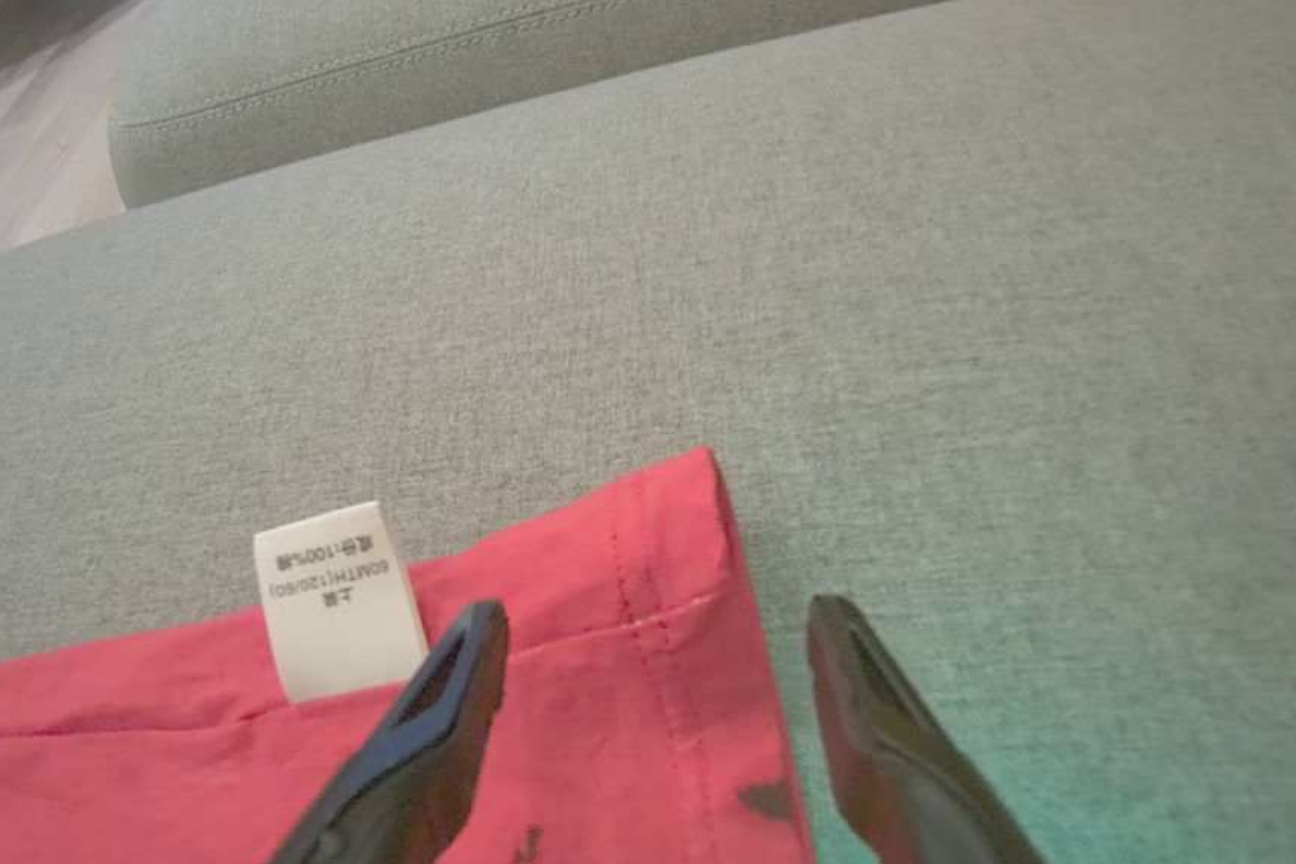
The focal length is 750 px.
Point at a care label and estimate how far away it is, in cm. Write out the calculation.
Position in the image: (335, 597)
Edge pixels: (317, 515), (361, 689)
Span in the image = √((361 - 317)² + (689 - 515)²) = 179 px
True span ≈ 3.5 cm
Distance = focal length × true span / span in the image = 750 × 3.5 / 179 = 14.7 cm
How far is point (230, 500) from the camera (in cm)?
19.3
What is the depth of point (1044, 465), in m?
0.139
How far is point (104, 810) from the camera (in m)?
0.147
